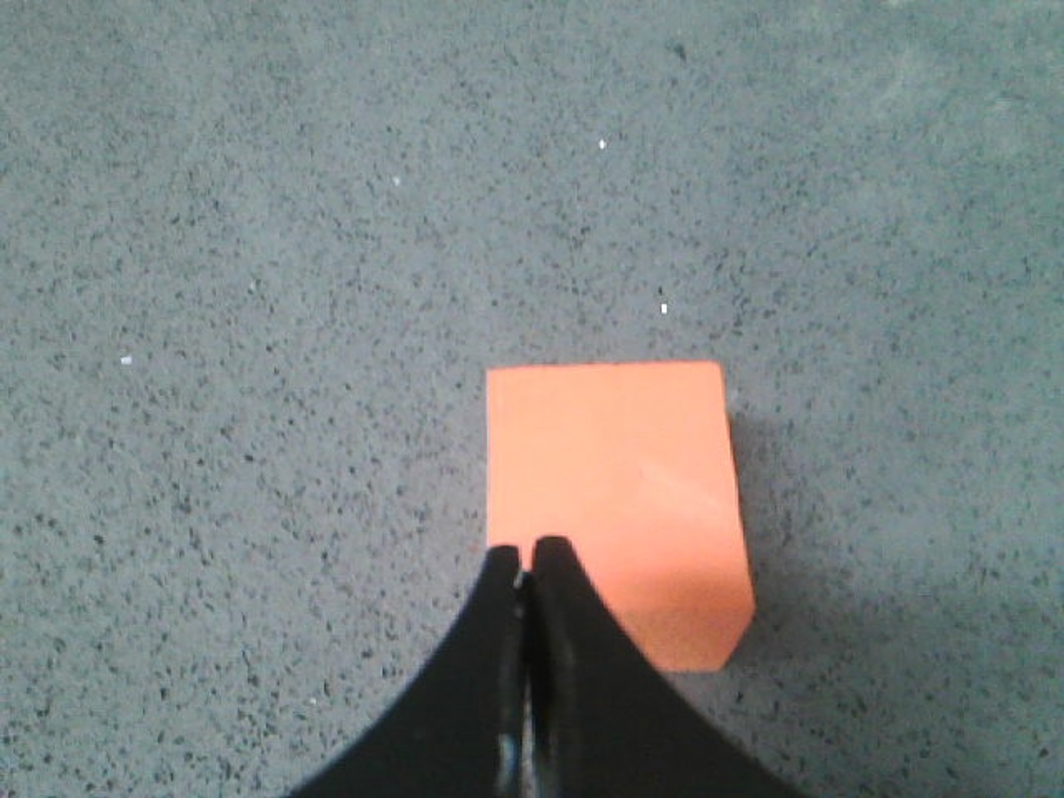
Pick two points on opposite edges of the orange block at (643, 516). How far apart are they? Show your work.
Actual span ≈ 5.7 cm
Opposite edges: (487, 521), (738, 514)
Span in pixels = sqrt((738 - 487)^2 + (521 - 514)^2) = 251 px
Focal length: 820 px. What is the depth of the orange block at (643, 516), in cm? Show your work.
Distance = focal length * actual span / span in pixels = 820 * 5.7 / 251 = 18.6 cm
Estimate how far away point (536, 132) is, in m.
0.34
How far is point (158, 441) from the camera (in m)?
0.27
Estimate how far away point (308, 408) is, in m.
0.28
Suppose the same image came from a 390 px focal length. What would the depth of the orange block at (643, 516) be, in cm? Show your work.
Distance = focal length * actual span / span in pixels = 390 * 5.7 / 251 = 8.9 cm
